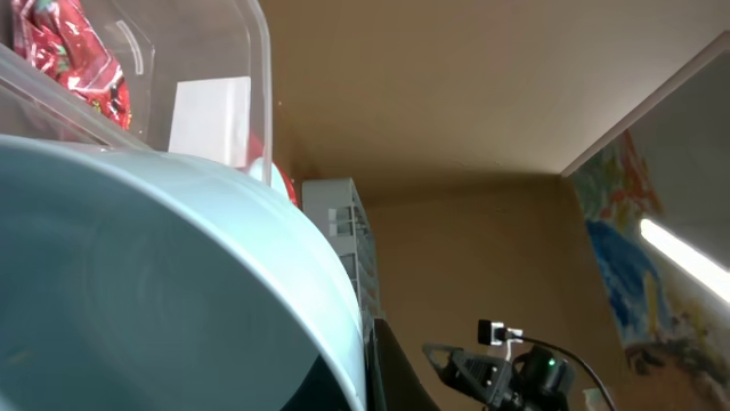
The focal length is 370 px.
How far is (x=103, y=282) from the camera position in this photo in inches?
4.31

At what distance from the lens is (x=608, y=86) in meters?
0.73

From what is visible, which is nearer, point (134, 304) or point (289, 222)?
point (289, 222)

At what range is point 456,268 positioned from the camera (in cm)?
120.5

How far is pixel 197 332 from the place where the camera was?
11.7cm

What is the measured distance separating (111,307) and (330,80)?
0.58 meters

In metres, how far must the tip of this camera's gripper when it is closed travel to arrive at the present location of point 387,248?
1.17

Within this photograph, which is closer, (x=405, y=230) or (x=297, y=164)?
(x=297, y=164)

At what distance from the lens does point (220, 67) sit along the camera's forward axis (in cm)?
29.6

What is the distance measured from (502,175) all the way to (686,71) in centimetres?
49.5

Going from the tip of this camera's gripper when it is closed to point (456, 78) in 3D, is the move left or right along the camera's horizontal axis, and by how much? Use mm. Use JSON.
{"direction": "right", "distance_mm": 164}

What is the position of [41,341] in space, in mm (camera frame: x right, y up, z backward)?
(-90, -38, -102)

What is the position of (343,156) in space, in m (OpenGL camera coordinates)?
(-0.053, 0.121, -0.905)

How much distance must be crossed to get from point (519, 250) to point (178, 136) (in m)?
1.14

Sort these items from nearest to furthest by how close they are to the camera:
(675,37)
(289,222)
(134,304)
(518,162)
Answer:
(289,222)
(134,304)
(675,37)
(518,162)

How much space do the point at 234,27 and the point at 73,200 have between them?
0.816 ft

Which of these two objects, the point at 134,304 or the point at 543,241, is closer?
the point at 134,304

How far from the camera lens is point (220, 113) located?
0.939ft

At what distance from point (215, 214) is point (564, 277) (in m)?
1.30

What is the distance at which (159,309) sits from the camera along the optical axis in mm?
114

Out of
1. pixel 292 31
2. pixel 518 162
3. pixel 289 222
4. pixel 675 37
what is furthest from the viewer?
pixel 518 162

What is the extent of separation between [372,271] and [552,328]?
22.58 inches

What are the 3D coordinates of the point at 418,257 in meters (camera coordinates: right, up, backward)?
(0.174, -0.169, -1.232)

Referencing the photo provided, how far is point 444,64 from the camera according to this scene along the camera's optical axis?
2.047ft

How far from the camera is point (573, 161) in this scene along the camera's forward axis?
1.06 meters

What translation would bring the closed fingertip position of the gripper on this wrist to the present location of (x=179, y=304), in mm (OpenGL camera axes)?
(-57, 3, -19)

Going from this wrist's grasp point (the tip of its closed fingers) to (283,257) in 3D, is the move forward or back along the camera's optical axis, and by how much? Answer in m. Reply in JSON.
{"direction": "back", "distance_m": 0.027}
